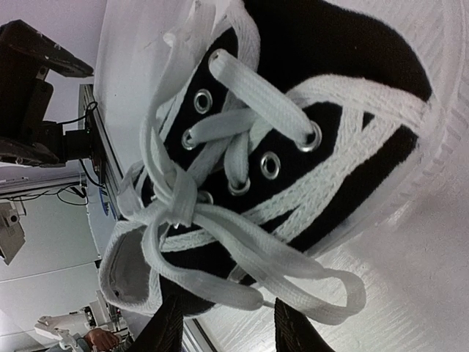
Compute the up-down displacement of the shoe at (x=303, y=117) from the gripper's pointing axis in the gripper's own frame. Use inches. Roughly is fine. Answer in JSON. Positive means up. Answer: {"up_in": 3}
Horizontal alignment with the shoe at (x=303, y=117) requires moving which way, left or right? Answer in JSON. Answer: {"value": "right"}
